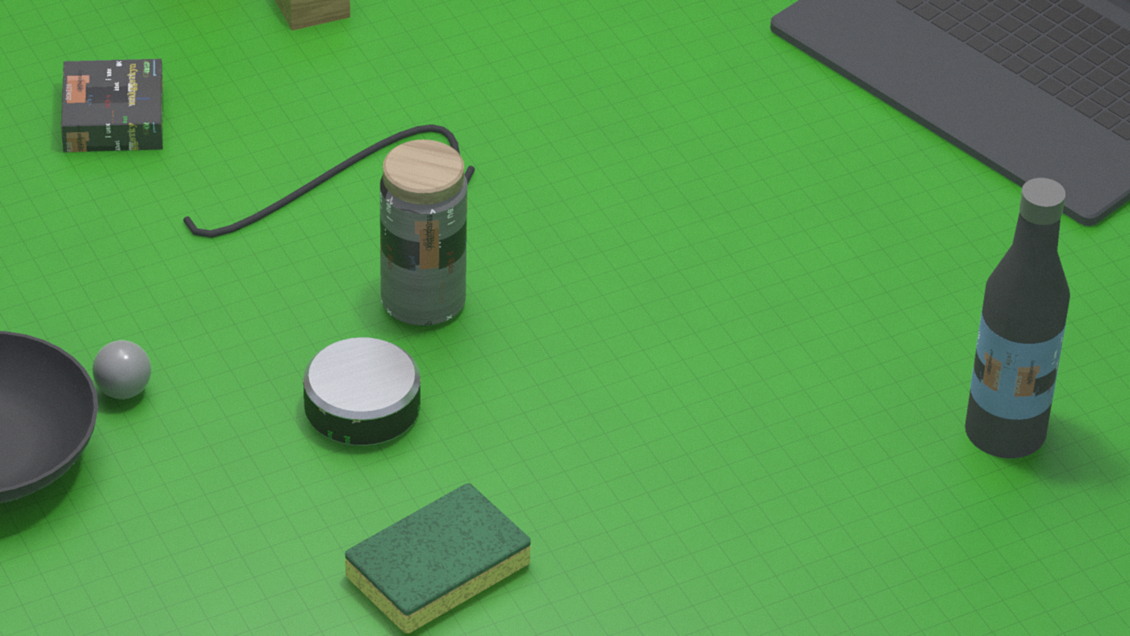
Measure the straight-line distance from the jar at (423, 232) to the can at (362, 391). Give it in cm. No need to be exact. 13 cm
Measure the straight-line distance from the bottle at (1021, 332) to the ball at (121, 370). Give it in cm. No need to be exact. 65 cm
Measure the straight-line distance from the spot at pixel (955, 87) to the spot at pixel (489, 533). Give it in cm. No need to be exact. 64 cm
Measure the straight-line distance from the spot at pixel (1101, 180) to the spot at pixel (994, 57). Give it in cm. No need to be exact. 17 cm
